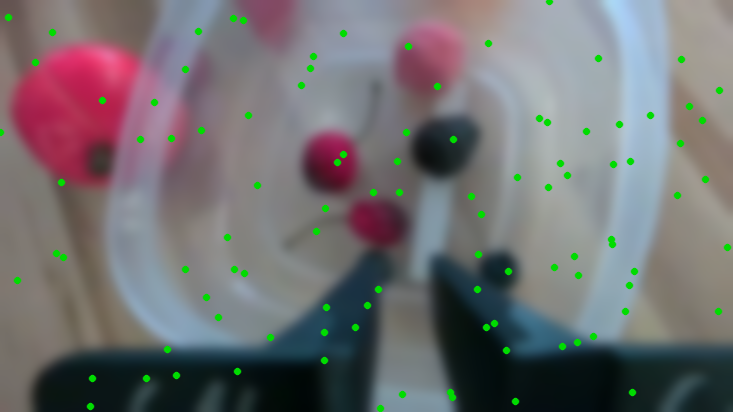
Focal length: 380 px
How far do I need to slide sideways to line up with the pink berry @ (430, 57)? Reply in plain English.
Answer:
I need to move sideways to line up with the pink berry @ (430, 57), and the move is 10 millimeters right.
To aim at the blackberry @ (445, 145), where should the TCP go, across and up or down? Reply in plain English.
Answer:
To point right at the blackberry @ (445, 145), I need to shift 15 millimeters right and 29 millimeters up.
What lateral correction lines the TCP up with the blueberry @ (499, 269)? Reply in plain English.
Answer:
Centering the tool tip on the blueberry @ (499, 269) calls for a sideways translation of 36 millimeters right.
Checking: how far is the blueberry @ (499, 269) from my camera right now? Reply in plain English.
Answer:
The camera's distance to the blueberry @ (499, 269) comes out to 142 millimeters.
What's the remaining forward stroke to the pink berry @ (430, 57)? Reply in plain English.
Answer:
Along the gripper's pointing direction, the pink berry @ (430, 57) lies ahead of the fingertips by 60 millimeters.
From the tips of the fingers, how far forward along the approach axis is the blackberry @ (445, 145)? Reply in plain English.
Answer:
The approach-axis offset between the TCP and the blackberry @ (445, 145) is 42 millimeters.
